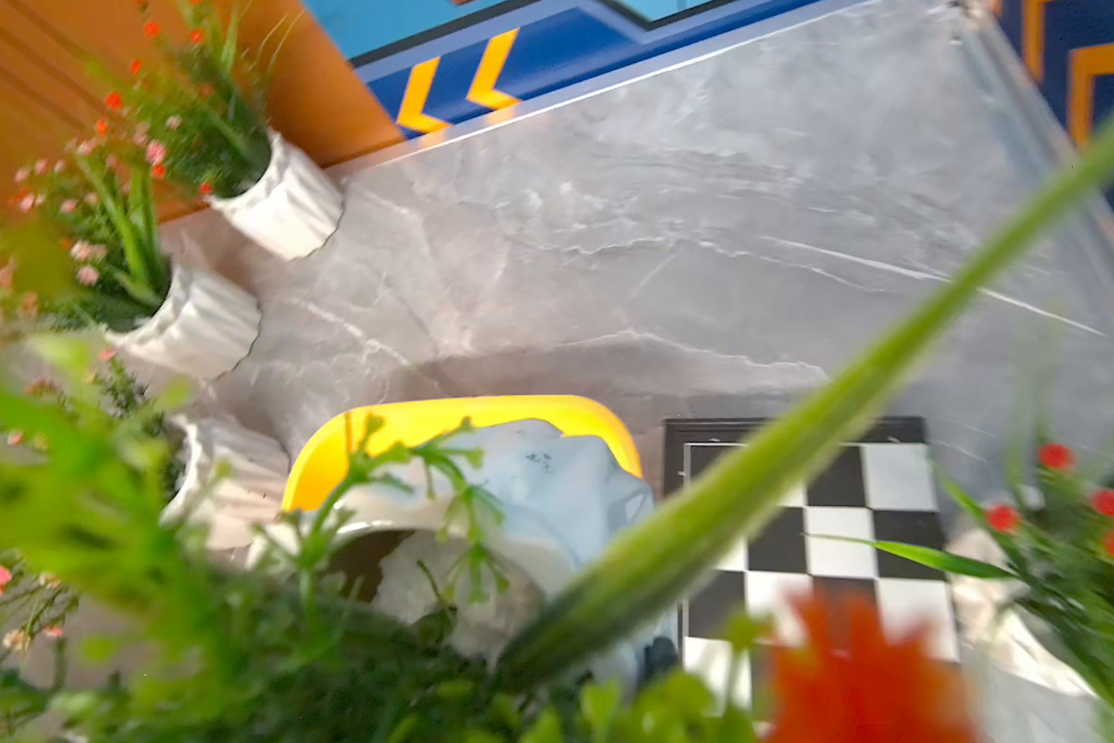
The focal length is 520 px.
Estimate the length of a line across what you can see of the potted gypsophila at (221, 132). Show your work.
Physical size: about 16.8 cm
Opposite edges: (184, 190), (288, 31)
Size in pixels = sqrt((288 - 184)^2 + (190 - 31)^2) = 190 px
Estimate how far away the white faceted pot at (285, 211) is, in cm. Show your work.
Physical size: about 8.9 cm
Opposite edges: (250, 237), (316, 165)
Size in pixels = sqrt((316 - 250)^2 + (237 - 165)^2) = 98 px
Distance = focal length * physical size / size in pixels = 520 * 8.9 / 98 = 47.2 cm
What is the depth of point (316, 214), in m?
0.520
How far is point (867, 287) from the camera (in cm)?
39.5
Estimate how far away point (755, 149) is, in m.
0.461
